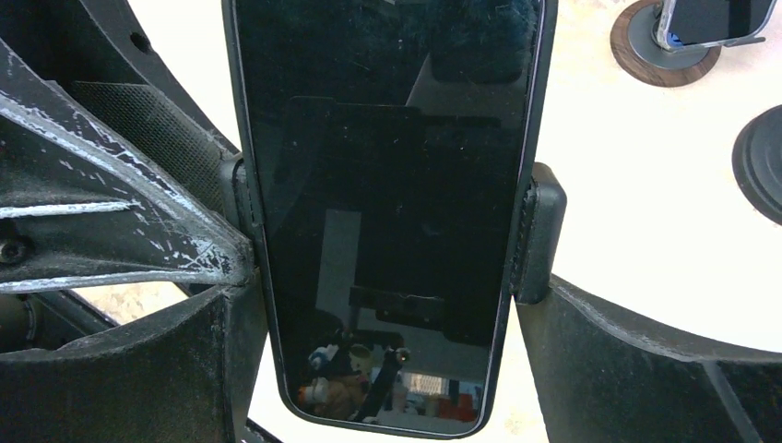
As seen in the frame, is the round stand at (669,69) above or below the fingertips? above
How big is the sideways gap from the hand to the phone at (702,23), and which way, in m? right by 0.229
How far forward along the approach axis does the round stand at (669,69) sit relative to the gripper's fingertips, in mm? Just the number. 246
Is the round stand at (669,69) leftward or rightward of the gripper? right
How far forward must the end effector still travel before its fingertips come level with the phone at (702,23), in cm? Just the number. 22.3
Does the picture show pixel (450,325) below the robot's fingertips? yes
